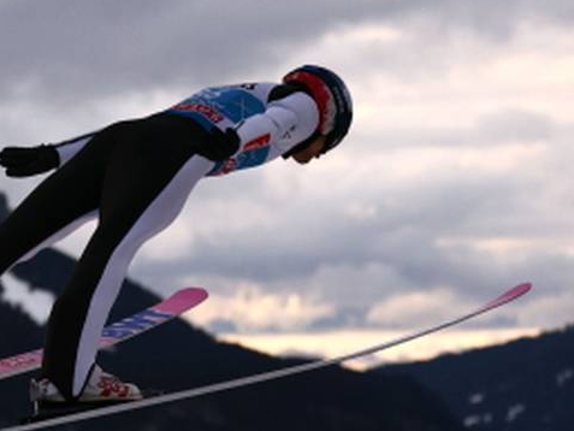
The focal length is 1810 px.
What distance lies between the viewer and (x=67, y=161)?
875 centimetres

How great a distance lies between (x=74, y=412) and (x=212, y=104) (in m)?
1.59

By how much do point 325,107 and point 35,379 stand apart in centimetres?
190

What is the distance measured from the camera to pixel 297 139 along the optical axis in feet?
28.4

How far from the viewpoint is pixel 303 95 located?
8.75 metres

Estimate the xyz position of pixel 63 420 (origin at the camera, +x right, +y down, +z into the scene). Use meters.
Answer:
(-1.05, 0.96, 8.45)

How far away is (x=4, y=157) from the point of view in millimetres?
8673

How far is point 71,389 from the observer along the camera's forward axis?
8429 mm

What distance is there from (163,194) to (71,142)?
80 centimetres

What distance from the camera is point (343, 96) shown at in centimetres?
879

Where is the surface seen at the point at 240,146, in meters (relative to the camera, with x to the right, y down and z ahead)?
(-0.21, -0.32, 8.28)

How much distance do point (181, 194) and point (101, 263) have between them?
49 centimetres

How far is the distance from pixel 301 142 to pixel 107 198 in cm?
100

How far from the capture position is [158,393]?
8.77m

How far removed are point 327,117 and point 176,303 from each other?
288 centimetres

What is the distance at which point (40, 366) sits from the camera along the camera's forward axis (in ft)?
29.0

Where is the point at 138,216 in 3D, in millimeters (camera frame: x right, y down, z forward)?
(-678, 2, 8300)

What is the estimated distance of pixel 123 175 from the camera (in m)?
8.34
